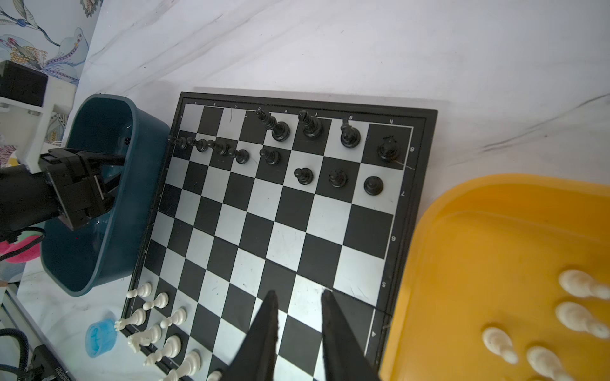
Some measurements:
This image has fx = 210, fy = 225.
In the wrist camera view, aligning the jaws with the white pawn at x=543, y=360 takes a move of 16.2 cm right and 7.4 cm down.
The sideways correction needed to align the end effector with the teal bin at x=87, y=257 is 33.0 cm left.
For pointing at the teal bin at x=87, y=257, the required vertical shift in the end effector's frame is down.
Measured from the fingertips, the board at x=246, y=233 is 14.5 cm away.
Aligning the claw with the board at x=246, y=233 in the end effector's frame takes 5.2 cm left and 6.3 cm down.
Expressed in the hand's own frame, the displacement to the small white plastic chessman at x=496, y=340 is 14.0 cm right, 7.2 cm down and 2.2 cm forward.
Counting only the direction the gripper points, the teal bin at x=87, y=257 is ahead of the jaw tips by 19.3 cm.
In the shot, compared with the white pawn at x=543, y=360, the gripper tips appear higher.
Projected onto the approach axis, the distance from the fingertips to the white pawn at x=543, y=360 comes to 1.1 cm.
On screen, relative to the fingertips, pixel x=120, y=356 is lower.
